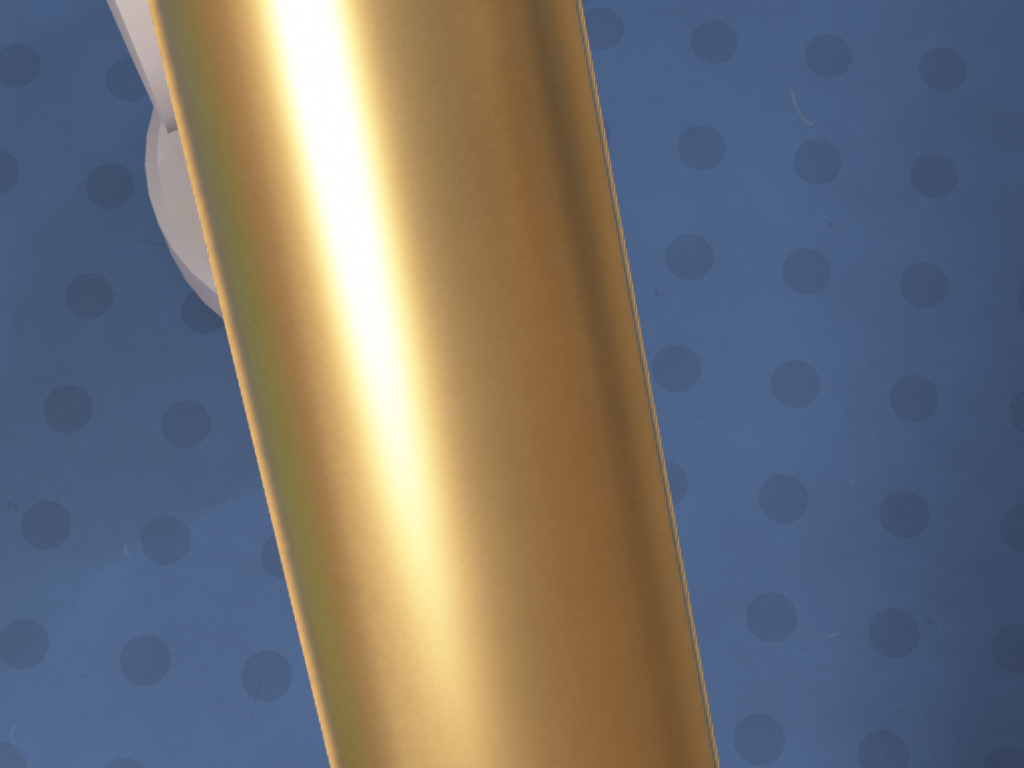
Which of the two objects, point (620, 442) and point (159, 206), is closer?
point (620, 442)

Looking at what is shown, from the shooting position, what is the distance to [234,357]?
0.361m

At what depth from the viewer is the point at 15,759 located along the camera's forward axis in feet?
2.207

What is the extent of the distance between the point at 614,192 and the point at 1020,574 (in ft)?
1.188

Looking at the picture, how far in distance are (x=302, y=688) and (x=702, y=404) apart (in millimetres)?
143

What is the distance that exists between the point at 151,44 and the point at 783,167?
10.60 inches

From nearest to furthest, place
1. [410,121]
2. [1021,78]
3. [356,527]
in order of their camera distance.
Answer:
[410,121] < [356,527] < [1021,78]

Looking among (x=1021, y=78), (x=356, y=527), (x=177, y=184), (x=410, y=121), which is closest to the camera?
(x=410, y=121)

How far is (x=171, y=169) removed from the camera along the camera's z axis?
0.684 m

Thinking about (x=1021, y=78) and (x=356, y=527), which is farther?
(x=1021, y=78)

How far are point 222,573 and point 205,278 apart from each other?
85 mm

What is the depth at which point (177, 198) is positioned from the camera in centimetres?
68.2

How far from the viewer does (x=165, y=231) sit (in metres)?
0.683

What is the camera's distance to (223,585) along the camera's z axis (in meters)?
0.686

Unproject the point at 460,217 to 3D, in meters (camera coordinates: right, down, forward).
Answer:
(-0.007, -0.023, 0.330)

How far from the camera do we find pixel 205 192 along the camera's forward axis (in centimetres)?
34.5

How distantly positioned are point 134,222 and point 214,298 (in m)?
0.047

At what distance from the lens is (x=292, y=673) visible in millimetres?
679

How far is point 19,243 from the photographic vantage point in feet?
2.347

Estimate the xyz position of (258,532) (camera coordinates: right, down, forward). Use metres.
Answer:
(-0.073, 0.043, 0.691)

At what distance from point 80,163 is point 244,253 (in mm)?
396

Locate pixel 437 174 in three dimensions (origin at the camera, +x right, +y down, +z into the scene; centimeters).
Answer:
(-1.0, -2.9, 32.8)
